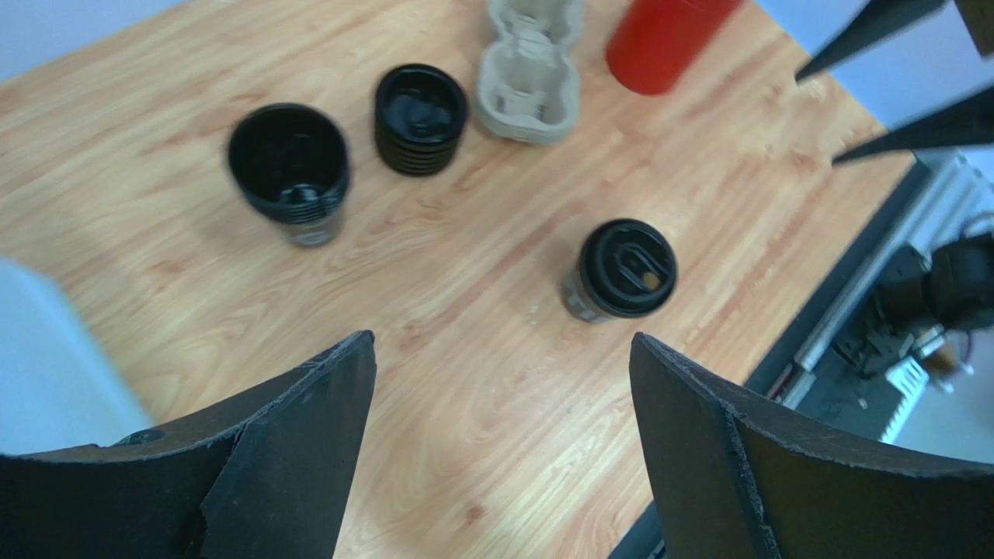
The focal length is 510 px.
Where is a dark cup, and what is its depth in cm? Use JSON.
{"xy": [288, 152], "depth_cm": 42.1}
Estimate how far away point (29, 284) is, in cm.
37.5
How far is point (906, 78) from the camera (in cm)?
69.4
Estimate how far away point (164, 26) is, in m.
0.52
